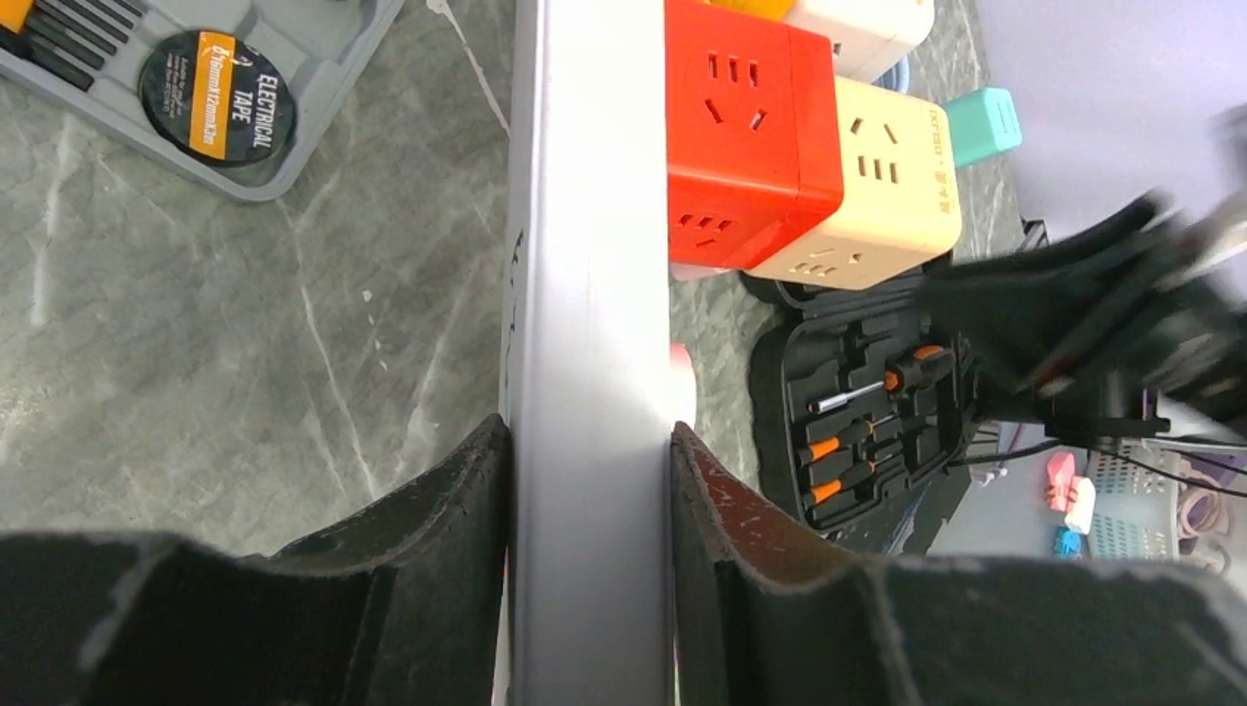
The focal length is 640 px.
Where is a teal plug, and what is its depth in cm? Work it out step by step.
Pixel: (984, 128)
Endpoints: (972, 92), (990, 156)
Size in pixels = √((990 - 972)² + (156 - 92)²) = 66 px
True size ≈ 2.7 cm
Depth = focal length × true size / size in pixels = 640 × 2.7 / 66 = 26.2 cm
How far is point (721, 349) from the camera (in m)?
0.401
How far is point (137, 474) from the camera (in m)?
0.213
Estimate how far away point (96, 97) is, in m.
0.194
